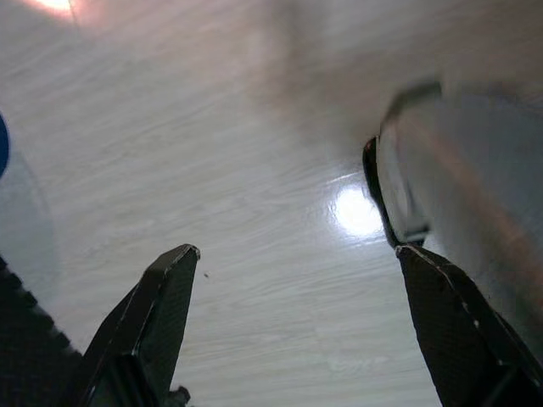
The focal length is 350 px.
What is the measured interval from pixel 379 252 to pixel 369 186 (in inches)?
4.48

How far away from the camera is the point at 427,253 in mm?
98

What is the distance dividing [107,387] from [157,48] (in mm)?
601

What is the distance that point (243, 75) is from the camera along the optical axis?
0.549 metres

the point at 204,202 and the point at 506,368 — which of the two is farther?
the point at 204,202

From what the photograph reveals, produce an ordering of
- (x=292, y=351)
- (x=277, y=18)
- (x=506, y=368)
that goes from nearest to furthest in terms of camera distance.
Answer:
(x=506, y=368) → (x=277, y=18) → (x=292, y=351)

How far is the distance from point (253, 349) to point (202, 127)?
1.382 feet

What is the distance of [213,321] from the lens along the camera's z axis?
65.6 cm

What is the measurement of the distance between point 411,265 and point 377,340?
22.52 inches

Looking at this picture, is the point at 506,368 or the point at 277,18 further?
the point at 277,18

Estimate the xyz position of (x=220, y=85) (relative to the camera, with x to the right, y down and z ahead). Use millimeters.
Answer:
(-87, -190, 558)

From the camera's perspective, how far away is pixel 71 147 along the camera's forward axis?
0.622 metres

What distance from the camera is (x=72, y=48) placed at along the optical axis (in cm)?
58.2

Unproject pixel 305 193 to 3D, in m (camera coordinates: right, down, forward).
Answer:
(0.052, -0.015, 0.567)

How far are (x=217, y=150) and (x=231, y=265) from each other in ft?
0.675

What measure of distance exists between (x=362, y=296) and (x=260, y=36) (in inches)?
18.06

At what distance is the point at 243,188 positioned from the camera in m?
0.582

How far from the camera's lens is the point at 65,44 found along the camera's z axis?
582 mm

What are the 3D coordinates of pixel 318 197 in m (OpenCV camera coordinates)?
(0.072, -0.008, 0.565)

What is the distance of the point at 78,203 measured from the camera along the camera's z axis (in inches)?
25.38

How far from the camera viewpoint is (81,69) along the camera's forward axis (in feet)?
1.931

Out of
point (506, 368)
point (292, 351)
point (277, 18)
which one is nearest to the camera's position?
point (506, 368)

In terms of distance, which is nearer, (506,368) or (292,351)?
(506,368)
